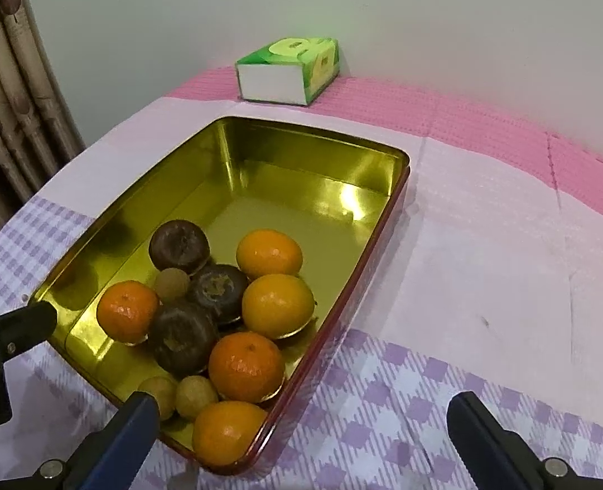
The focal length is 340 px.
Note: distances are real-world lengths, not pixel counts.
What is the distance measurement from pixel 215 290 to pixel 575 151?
1.541ft

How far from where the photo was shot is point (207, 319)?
176mm

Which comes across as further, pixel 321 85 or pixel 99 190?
pixel 321 85

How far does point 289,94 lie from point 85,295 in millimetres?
325

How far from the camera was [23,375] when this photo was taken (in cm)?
18.0

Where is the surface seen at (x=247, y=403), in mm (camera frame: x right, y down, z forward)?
(-25, 73, 145)

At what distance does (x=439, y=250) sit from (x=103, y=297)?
230 millimetres

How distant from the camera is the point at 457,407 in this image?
0.090m

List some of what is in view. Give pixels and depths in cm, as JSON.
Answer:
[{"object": "gold metal tray", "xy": [305, 151], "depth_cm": 28.4}]

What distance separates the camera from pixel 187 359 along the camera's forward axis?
16.6 centimetres

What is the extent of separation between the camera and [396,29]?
393 mm

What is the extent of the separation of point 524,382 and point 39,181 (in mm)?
1250

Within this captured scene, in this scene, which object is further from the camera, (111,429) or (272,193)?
(272,193)

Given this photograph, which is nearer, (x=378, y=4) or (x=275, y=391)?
(x=275, y=391)

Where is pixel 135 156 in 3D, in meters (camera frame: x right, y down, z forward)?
(-0.190, -0.109, 0.358)

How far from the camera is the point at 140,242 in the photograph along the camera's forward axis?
25.5 cm

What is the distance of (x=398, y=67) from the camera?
17.04 inches

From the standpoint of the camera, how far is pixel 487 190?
0.925 ft
